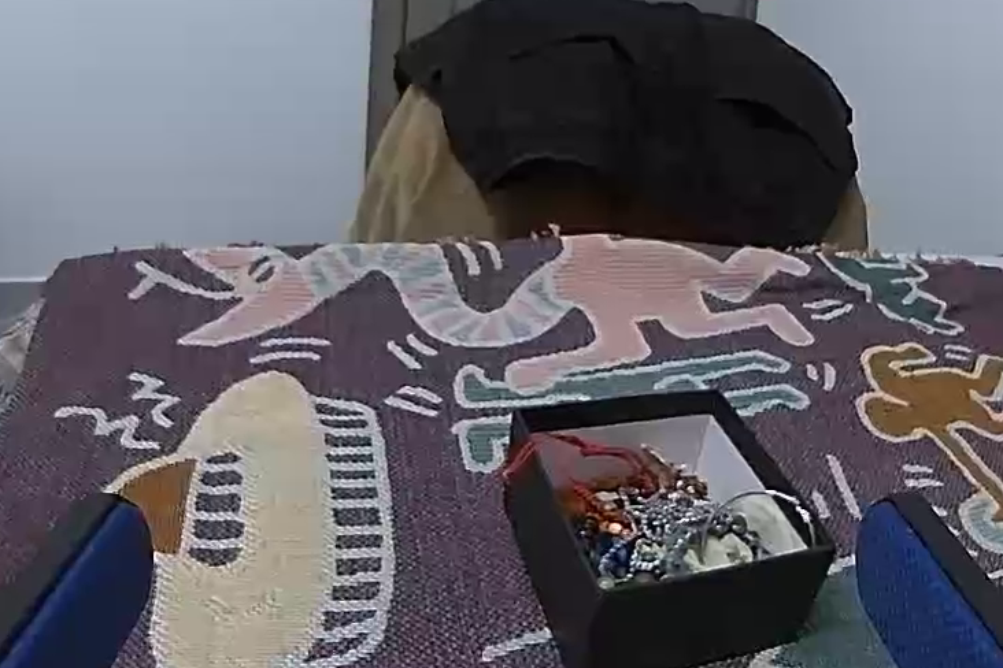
length estimate for the black garment located at (x=694, y=112) (centimetres):
49.1
dist the black garment located at (x=694, y=112) to the box located at (x=694, y=619) (centimetres):
62.2
